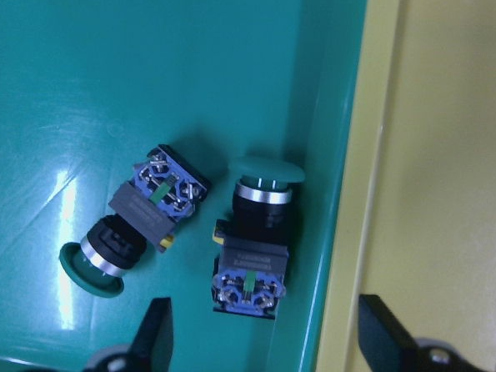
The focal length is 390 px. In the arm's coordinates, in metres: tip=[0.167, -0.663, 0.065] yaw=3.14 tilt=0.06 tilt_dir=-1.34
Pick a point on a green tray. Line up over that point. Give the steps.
Green tray: at (93, 67)
Where the gripper would land: (259, 282)
Gap right in the picture ~ -0.086 m
Gap up in the picture ~ 0.113 m
Picture right, in the arm's axes = (cos(yaw), sin(yaw)) = (cos(3.14), sin(3.14)) = (-1.000, 0.002)
Picture up, in the arm's axes = (-sin(yaw), cos(yaw)) = (-0.002, -1.000)
Move = gap right * picture right + gap up * picture up = -0.086 * (-1.000, 0.002) + 0.113 * (-0.002, -1.000) = (0.086, -0.113) m
New position = tip + move = (0.167, -0.663) + (0.086, -0.113) = (0.253, -0.776) m
Distance to move = sqrt(0.086**2 + (-0.113)**2) = 0.142 m
Lined up before moving (within 0.02 m)? 0.142 >= 0.02, so no
